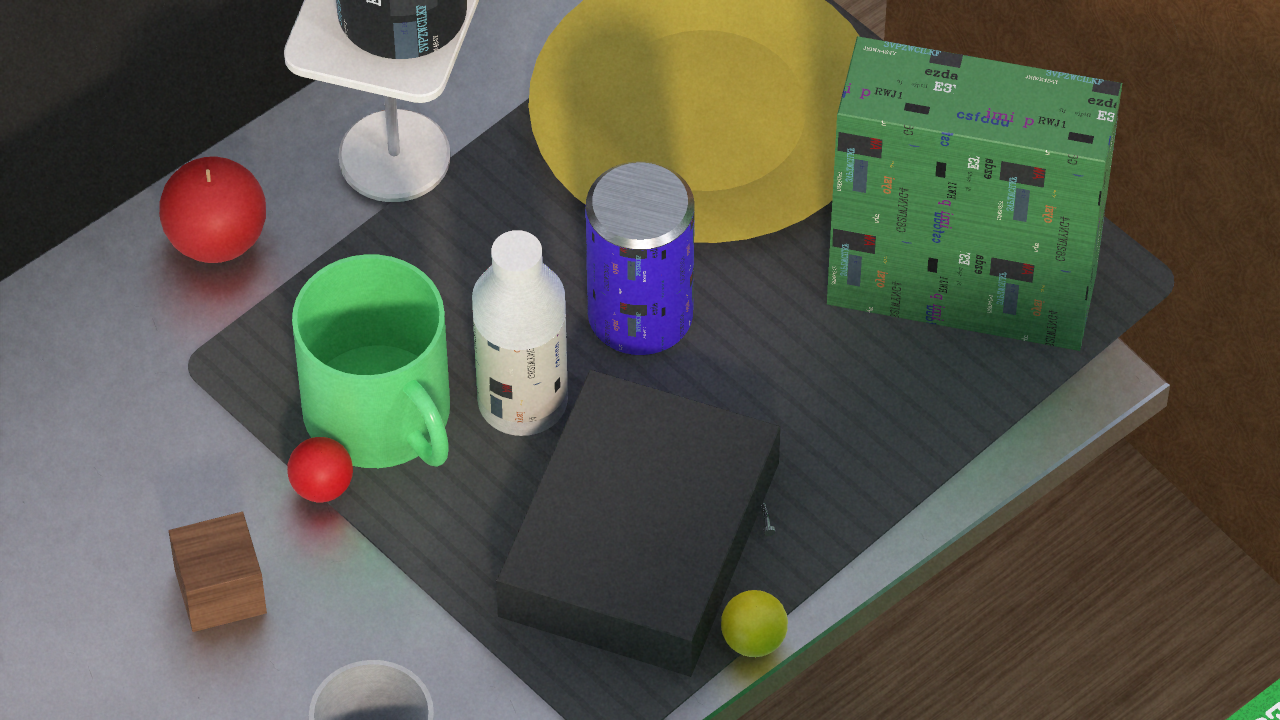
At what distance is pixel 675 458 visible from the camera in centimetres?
282.8

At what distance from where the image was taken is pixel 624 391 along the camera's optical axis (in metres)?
2.855

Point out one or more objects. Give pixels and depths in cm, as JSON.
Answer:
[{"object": "ball", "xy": [320, 469], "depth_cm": 283.2}, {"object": "box", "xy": [970, 192], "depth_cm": 281.3}]

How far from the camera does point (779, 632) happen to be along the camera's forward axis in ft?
9.110

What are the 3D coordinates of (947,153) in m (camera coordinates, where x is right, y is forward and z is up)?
(0.183, 2.787, 0.123)

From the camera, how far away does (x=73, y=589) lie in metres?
2.830

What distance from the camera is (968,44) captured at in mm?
3460

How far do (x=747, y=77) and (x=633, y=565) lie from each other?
1.324ft

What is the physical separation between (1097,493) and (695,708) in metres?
0.868

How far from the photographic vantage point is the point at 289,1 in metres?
3.269

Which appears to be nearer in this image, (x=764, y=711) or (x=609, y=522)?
(x=609, y=522)

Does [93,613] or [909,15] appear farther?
[909,15]

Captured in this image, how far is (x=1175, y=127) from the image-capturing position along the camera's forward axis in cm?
327.9

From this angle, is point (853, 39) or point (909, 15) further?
point (909, 15)

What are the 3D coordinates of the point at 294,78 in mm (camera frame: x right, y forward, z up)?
(-246, 3339, 200)

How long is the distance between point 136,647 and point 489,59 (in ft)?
1.603

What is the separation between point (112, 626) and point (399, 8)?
1.342ft

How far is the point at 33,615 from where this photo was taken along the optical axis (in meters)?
2.820
